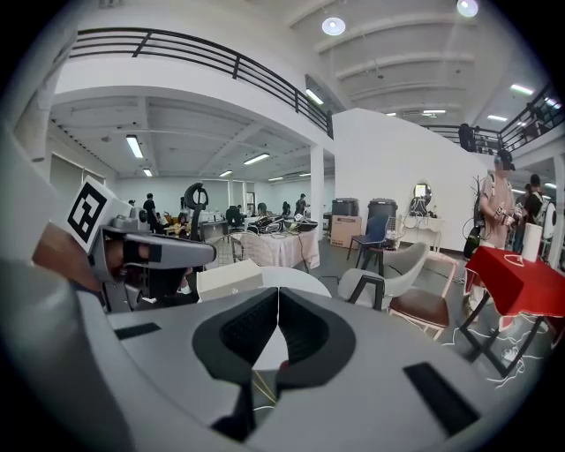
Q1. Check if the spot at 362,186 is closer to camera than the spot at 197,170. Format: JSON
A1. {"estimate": true}

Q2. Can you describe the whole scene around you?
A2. I'm in a large, white, high-ceilinged workspace with a railed upper level and bright ceiling lights. There are chairs, cloth-covered tables and cluttered work surfaces, and several people are standing in the background and on the right. My dark gripper fingers are in front, and a device with a black-and-white square marker is on the left.

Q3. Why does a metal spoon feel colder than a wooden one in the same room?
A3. Metal conducts heat away from your hand faster than wood does.

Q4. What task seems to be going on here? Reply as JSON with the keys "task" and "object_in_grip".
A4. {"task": "unclear; the gripper is over or near a round white table", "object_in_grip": null}

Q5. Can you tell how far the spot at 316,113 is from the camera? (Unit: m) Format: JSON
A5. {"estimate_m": 3.04}

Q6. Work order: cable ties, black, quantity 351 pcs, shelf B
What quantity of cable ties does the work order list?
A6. 351 pcs

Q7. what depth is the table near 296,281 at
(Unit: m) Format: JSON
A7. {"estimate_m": 0.55}

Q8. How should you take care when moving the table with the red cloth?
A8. Watch for the cables on the floor.

